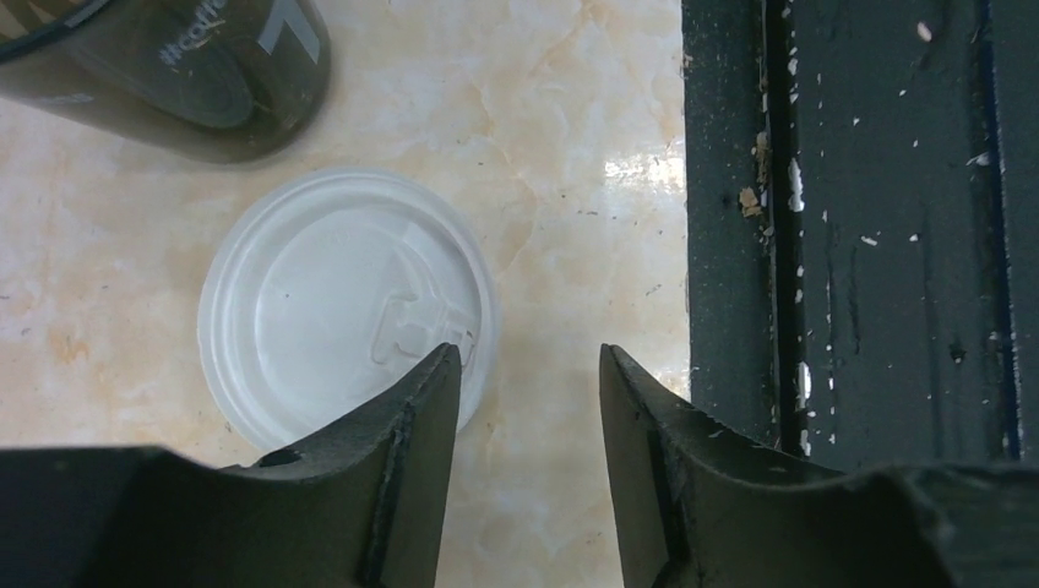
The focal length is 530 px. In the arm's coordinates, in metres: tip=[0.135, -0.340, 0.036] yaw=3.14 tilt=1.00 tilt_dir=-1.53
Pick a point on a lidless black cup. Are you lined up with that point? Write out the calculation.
Lidless black cup: at (192, 74)
Spot straight below the gripper: (533, 362)
Offset right in the image ≈ -0.072 m
Offset up in the image ≈ 0.063 m
Image right, in the arm's axes = (cos(yaw), sin(yaw)) = (cos(3.14), sin(3.14)) = (-1.000, 0.002)
Image up, in the arm's axes = (-sin(yaw), cos(yaw)) = (-0.002, -1.000)
Move = offset right * image right + offset up * image up = -0.072 * (-1.000, 0.002) + 0.063 * (-0.002, -1.000) = (0.072, -0.063) m
Goal = tip + move = (0.135, -0.340) + (0.072, -0.063) = (0.207, -0.403) m
Distance to move = sqrt(0.072^2 + (-0.063)^2) = 0.096 m
Lined up (within 0.02 m)? 0.096 >= 0.02, so no
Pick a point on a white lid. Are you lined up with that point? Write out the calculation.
White lid: at (348, 281)
Spot straight below the gripper: (533, 362)
Offset right in the image ≈ -0.061 m
Offset up in the image ≈ 0.026 m
Image right, in the arm's axes = (cos(yaw), sin(yaw)) = (cos(3.14), sin(3.14)) = (-1.000, 0.002)
Image up, in the arm's axes = (-sin(yaw), cos(yaw)) = (-0.002, -1.000)
Move = offset right * image right + offset up * image up = -0.061 * (-1.000, 0.002) + 0.026 * (-0.002, -1.000) = (0.061, -0.026) m
Goal = tip + move = (0.135, -0.340) + (0.061, -0.026) = (0.196, -0.366) m
Distance to move = sqrt(0.061^2 + (-0.026)^2) = 0.066 m
Lined up (within 0.02 m)? 0.066 >= 0.02, so no
